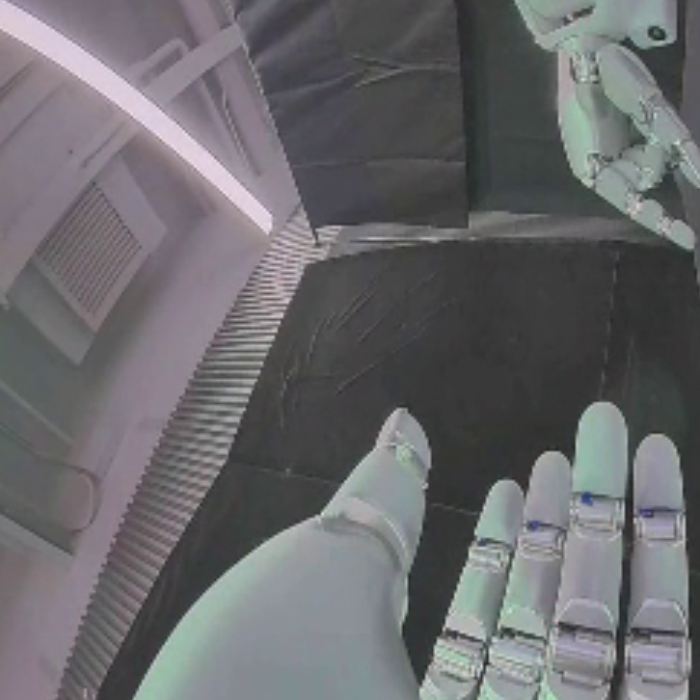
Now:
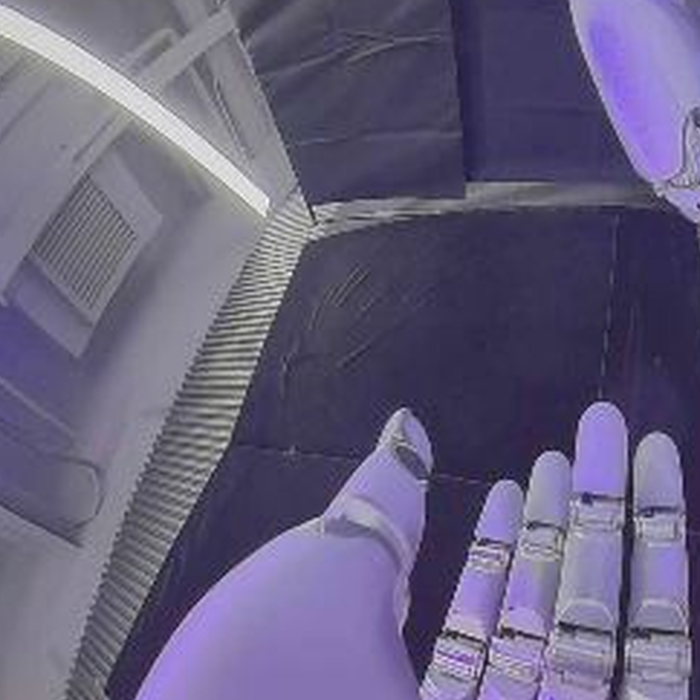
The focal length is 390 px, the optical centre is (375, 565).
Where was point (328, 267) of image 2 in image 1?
[329, 290]
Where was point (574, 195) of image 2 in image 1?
[575, 227]
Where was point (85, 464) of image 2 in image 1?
[81, 471]
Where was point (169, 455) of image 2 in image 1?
[165, 468]
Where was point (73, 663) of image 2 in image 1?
[63, 672]
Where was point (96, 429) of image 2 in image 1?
[94, 437]
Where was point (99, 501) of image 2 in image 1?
[94, 511]
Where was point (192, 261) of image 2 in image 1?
[194, 275]
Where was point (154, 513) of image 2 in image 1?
[149, 526]
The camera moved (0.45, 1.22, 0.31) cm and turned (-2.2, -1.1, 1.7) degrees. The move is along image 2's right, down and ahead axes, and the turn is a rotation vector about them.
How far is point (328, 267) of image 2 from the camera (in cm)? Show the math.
In image 1: (329, 290)
Lens distortion: too large to triangulate
Depth by eye ≈ 117.4 cm
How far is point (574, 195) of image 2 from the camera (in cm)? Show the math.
In image 1: (575, 227)
Lens distortion: too large to triangulate
Depth by eye ≈ 89.9 cm
